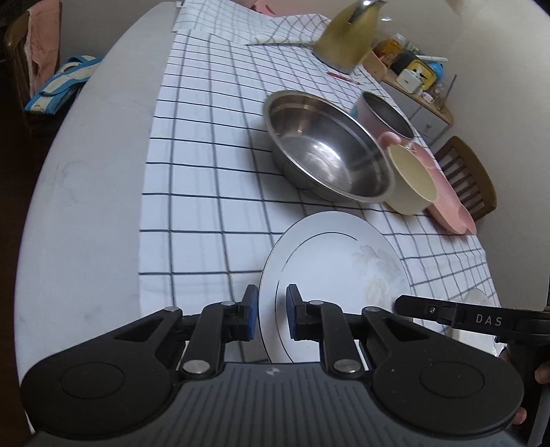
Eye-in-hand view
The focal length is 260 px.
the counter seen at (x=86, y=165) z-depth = 195 mm
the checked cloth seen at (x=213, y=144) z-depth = 272 mm
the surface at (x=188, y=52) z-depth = 369 mm
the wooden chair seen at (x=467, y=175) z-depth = 948 mm
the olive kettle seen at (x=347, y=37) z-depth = 529 mm
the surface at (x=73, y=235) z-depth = 164 mm
